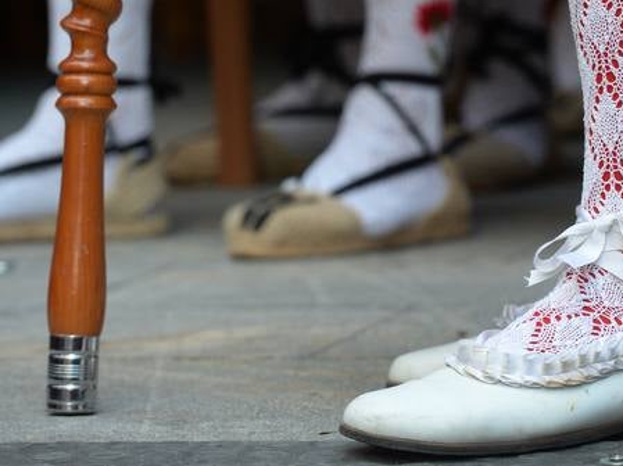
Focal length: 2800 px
Measured from the camera, the white sock at pixel 403,3 is 2.5 metres away.
In this photo, of the rope-soled shoe at pixel 340,221 and the ribbon bow at pixel 615,246, the more distant one is the rope-soled shoe.
The segment joining the rope-soled shoe at pixel 340,221 and the ribbon bow at pixel 615,246 has a length of 0.7 metres.
